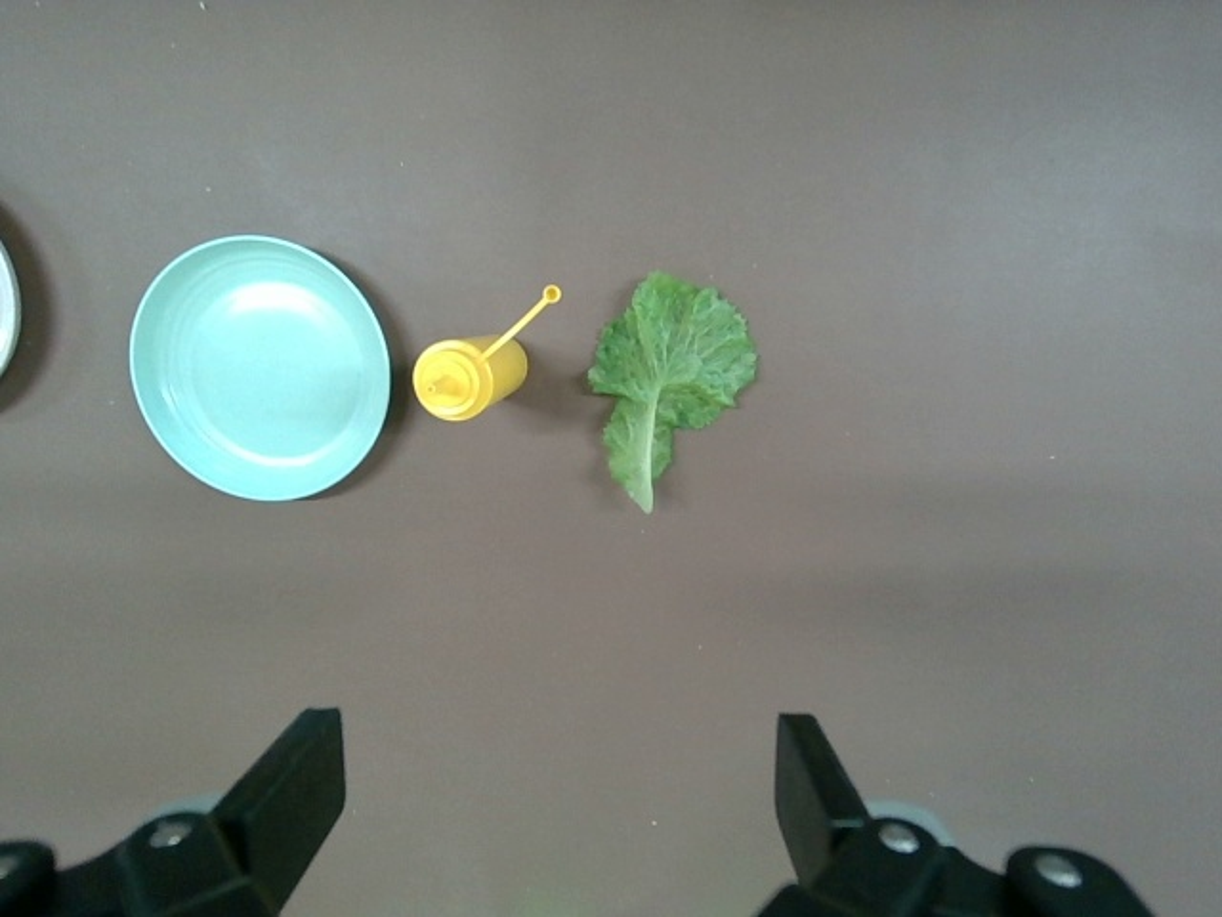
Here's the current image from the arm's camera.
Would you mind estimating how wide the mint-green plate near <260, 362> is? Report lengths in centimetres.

19.5 centimetres

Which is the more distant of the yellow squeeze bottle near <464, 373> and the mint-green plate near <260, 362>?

the mint-green plate

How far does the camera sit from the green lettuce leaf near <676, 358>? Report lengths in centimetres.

54.7 centimetres

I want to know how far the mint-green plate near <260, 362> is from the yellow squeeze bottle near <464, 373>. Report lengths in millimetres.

243 millimetres

